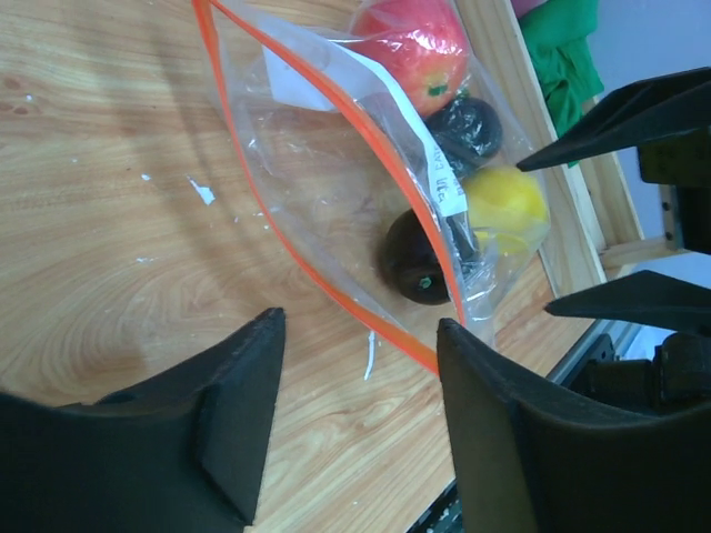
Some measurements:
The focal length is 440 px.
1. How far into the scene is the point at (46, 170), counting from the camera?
17.4 cm
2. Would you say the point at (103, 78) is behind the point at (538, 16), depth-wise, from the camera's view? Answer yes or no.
no
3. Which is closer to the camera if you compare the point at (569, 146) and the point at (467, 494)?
the point at (467, 494)
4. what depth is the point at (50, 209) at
17.2 cm
